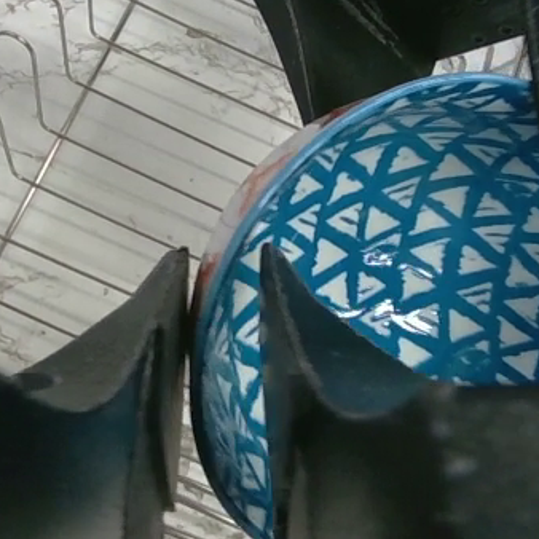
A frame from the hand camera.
> If a marble started at the blue patterned bowl at [404, 204] and rolled straight toward the right edge of the photo, would it cross the photo's centre line?
No
> To tow the blue patterned bowl at [404, 204] closer to the centre of the photo, which side of it should the rope be tied to, right or left?
Left
